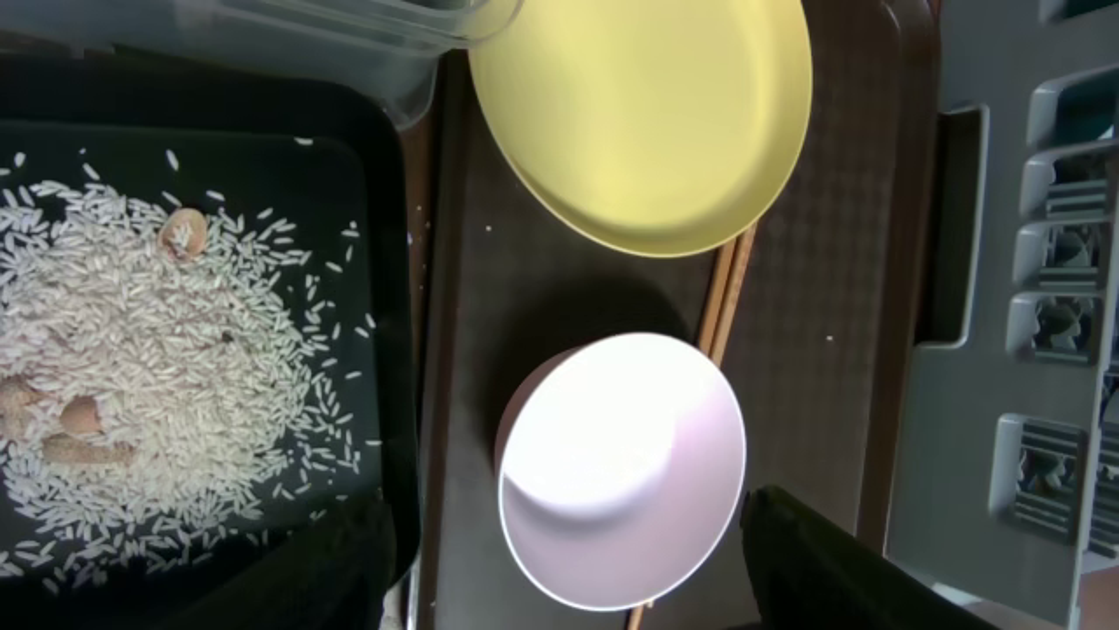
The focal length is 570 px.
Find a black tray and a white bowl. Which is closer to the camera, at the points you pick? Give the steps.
Black tray: at (111, 107), depth ~ 18.9 cm
White bowl: at (623, 434), depth ~ 28.5 cm
Depths: 18.9 < 28.5
Closer: black tray
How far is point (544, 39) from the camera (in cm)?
25.6
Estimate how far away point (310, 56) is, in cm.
17.1
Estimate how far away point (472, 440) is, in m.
0.259
